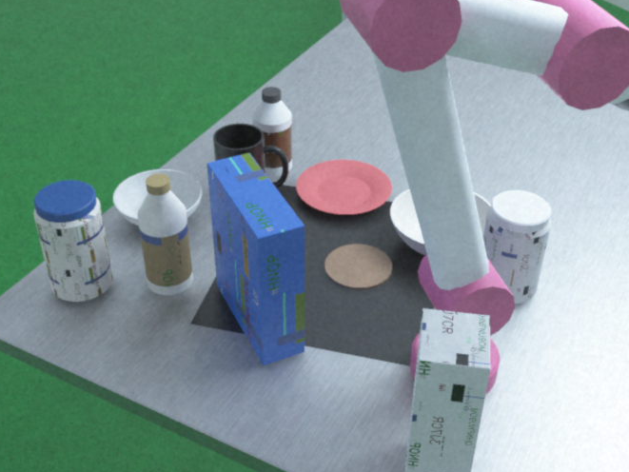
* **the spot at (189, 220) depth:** 1285mm
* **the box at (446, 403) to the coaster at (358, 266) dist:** 405mm
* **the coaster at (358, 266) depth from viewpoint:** 1195mm
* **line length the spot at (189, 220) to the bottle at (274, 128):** 193mm
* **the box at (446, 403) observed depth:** 813mm
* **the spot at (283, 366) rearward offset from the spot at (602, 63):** 319mm
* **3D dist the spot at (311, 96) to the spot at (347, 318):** 595mm
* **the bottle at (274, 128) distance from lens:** 1325mm
